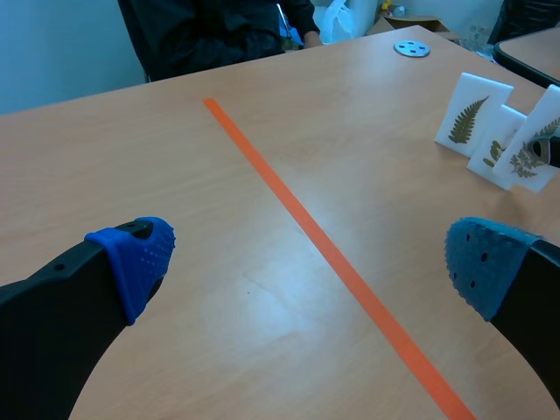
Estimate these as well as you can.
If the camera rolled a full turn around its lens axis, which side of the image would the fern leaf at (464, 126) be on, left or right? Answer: right
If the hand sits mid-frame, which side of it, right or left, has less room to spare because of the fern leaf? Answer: right
